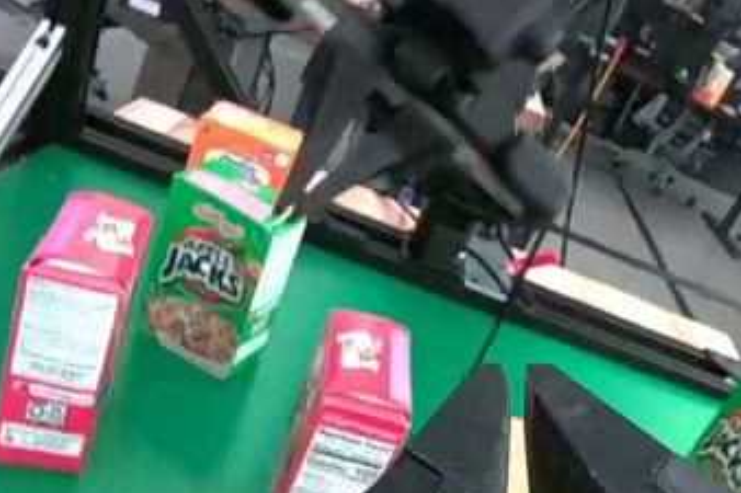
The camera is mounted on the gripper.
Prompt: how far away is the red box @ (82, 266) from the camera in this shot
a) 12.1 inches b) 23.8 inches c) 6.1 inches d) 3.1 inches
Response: a

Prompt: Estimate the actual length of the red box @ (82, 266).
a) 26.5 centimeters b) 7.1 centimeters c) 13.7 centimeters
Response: c

